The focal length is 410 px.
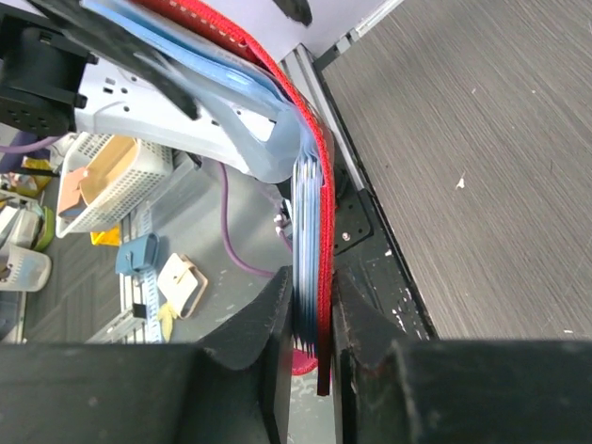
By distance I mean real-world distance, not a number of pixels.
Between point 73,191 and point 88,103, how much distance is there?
64.6 centimetres

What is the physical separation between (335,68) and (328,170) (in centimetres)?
61.0

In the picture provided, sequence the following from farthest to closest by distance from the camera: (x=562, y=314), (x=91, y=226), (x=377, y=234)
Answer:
(x=91, y=226) > (x=377, y=234) > (x=562, y=314)

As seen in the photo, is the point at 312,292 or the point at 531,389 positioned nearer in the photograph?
the point at 531,389

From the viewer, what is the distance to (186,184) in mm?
843

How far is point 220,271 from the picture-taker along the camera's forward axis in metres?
0.693

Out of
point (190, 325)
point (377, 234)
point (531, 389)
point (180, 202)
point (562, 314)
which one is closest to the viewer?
point (531, 389)

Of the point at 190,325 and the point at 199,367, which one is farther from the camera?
the point at 190,325

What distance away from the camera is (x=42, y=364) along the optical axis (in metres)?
0.034

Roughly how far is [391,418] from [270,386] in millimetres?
29

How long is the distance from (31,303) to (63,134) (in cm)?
364.5

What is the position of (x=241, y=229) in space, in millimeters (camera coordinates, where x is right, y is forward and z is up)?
(-91, 693, -12)

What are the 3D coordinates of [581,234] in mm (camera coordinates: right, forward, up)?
(272, 371, -12)

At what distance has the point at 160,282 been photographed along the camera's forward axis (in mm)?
755

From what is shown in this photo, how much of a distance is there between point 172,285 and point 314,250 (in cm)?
66.2

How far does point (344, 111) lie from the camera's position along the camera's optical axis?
0.622 m

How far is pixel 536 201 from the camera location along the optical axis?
405mm

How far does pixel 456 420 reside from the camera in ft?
0.095

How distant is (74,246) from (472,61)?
3.309 metres

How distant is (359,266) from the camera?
20.50 inches

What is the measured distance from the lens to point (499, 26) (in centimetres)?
49.1

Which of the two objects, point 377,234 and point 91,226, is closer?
point 377,234

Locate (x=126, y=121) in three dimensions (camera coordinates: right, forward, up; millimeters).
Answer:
(-166, 410, 99)
